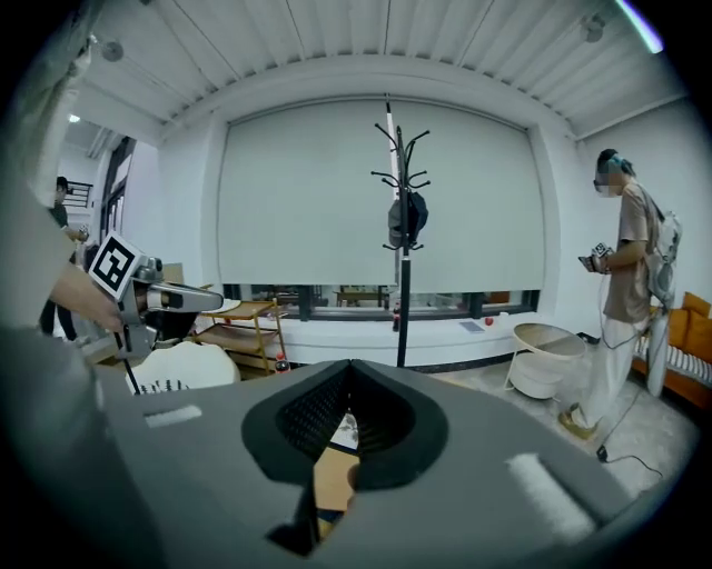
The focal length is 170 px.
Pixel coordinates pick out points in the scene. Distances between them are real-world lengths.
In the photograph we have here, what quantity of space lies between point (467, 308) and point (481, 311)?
0.14 metres

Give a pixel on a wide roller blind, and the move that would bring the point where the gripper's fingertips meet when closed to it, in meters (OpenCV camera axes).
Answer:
[383, 193], offset (0.264, -0.722, 1.178)

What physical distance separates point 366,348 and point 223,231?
173.2cm

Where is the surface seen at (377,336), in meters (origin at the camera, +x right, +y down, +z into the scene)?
(0.199, 0.465, 1.246)

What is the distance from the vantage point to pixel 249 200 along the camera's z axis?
136.1 centimetres

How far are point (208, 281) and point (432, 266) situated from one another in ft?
6.74

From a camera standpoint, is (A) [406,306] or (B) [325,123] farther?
(B) [325,123]

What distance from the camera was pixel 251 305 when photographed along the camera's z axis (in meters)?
1.08

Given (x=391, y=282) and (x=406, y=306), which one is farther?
(x=391, y=282)

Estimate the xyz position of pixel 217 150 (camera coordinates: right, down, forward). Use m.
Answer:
(-1.396, -1.306, 1.224)

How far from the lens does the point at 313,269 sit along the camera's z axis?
55.29 inches

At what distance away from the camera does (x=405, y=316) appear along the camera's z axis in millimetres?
883

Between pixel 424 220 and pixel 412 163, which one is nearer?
pixel 424 220

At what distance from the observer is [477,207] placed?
1227 mm

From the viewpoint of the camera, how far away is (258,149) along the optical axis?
1288 mm

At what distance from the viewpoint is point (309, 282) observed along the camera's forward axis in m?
1.42

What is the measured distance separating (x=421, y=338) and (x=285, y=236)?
139.9 centimetres

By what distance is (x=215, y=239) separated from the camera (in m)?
1.41
